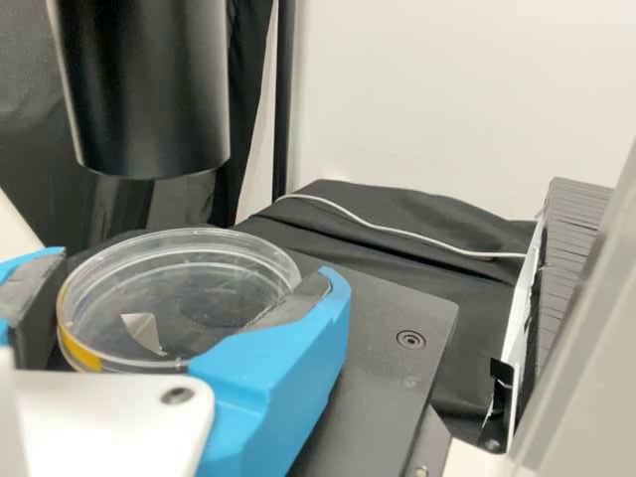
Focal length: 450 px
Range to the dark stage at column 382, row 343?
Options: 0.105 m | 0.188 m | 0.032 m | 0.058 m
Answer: 0.188 m
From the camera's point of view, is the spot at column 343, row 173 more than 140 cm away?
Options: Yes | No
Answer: No
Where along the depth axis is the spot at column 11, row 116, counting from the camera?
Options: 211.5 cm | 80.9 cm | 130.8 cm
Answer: 80.9 cm
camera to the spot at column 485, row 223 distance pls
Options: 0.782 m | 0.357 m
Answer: 0.782 m
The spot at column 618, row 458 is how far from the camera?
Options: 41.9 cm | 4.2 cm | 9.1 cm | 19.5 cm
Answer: 9.1 cm
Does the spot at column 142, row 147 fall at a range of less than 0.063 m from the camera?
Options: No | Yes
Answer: No
